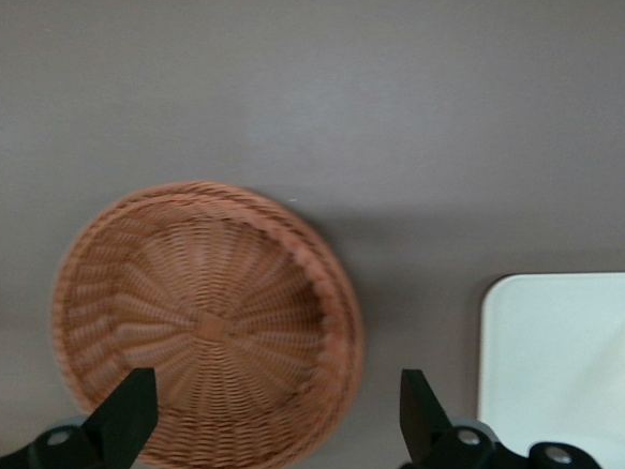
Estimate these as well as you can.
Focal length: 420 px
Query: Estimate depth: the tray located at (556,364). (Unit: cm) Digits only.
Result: 41.1
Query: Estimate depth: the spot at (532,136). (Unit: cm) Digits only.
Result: 38.1
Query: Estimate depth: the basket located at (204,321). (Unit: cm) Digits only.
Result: 41.7
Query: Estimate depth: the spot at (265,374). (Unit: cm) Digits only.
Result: 42.2
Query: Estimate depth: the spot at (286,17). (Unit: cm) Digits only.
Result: 37.9
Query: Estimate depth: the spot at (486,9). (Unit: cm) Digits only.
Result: 36.6
